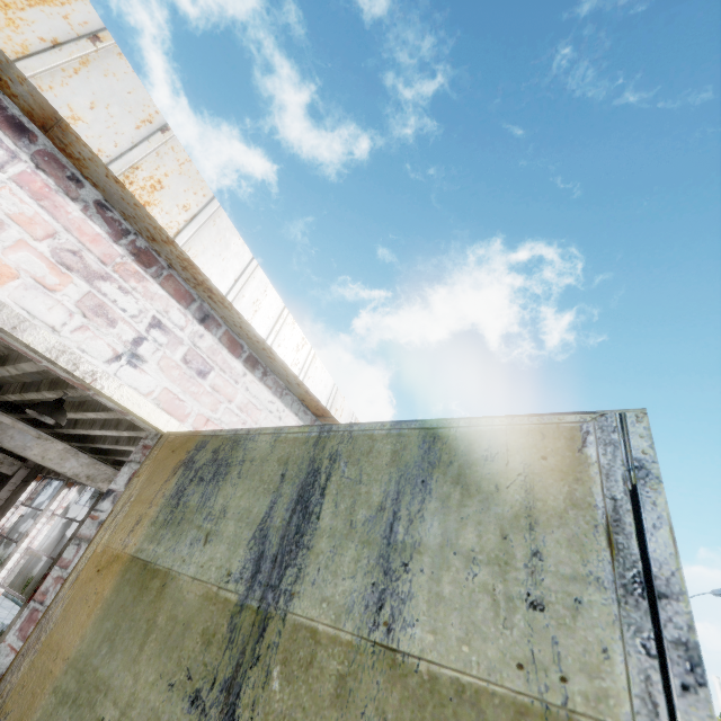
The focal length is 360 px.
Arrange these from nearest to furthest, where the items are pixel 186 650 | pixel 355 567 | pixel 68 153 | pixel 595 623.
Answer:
pixel 595 623
pixel 355 567
pixel 186 650
pixel 68 153

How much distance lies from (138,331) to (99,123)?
1.27 m

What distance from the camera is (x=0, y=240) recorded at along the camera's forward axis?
6.31ft

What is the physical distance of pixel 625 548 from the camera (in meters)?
0.89

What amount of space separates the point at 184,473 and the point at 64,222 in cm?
168

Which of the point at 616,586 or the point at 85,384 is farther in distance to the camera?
the point at 85,384

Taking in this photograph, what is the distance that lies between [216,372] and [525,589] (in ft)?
8.85

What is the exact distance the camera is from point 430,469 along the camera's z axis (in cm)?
130

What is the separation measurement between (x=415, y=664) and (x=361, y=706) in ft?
0.61

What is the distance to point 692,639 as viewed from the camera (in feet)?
2.44

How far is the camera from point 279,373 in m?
3.58

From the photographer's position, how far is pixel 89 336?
88.3 inches

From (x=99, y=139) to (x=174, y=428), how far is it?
6.23 ft

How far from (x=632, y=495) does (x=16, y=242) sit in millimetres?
2972

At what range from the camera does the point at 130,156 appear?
2303 millimetres

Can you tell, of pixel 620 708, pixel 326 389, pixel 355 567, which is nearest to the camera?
pixel 620 708

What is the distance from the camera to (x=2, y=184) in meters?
1.95

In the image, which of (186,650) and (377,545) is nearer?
(377,545)

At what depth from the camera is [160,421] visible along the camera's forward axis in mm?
2568

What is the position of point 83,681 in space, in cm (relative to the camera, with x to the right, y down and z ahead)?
(-116, 134, 151)

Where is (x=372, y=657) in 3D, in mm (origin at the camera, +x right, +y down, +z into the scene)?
(33, 840, 1021)

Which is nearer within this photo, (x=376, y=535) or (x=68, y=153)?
(x=376, y=535)

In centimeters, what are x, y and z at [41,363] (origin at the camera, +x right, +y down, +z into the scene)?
(-198, 2, 223)
